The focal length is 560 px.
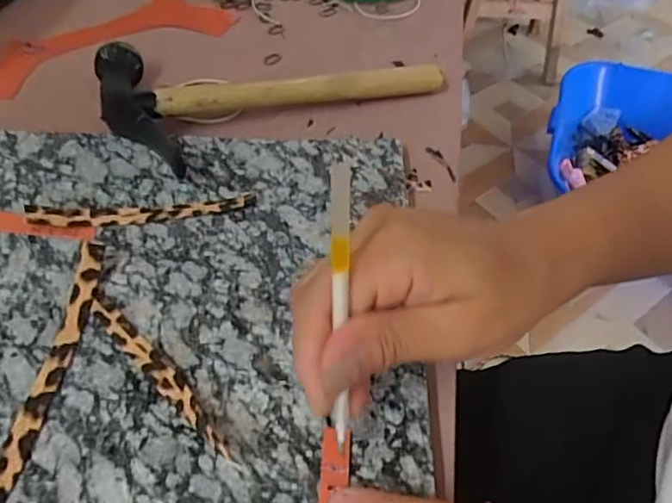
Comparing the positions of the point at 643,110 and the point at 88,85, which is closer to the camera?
the point at 88,85

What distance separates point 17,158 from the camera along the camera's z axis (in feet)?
1.171

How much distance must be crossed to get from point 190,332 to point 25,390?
79 mm

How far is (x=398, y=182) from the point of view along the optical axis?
0.350 m

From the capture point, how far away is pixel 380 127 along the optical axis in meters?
0.406

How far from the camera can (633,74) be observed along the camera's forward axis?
1.359m

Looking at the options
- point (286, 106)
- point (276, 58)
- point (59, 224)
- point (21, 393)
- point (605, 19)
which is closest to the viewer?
point (21, 393)

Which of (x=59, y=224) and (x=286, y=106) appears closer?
(x=59, y=224)

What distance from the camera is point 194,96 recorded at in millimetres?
377

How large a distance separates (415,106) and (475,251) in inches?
9.50

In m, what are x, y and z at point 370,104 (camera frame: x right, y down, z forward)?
(0.025, -0.109, 0.416)

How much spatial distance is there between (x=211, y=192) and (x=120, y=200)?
55 millimetres

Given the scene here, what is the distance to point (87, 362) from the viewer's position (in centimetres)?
27.1

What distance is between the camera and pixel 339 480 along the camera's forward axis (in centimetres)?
23.6

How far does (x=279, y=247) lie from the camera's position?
31.7cm

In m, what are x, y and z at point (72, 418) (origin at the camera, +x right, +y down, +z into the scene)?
(-0.119, 0.075, 0.253)

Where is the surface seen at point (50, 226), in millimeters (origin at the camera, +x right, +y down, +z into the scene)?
(-161, -14, 317)

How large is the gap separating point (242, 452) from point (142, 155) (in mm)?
208

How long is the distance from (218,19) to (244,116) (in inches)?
6.17

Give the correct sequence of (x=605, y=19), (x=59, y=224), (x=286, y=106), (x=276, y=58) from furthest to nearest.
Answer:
(x=605, y=19), (x=276, y=58), (x=286, y=106), (x=59, y=224)

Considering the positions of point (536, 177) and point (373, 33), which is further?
point (536, 177)

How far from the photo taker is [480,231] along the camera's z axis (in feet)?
0.713

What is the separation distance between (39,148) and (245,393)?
0.224 meters
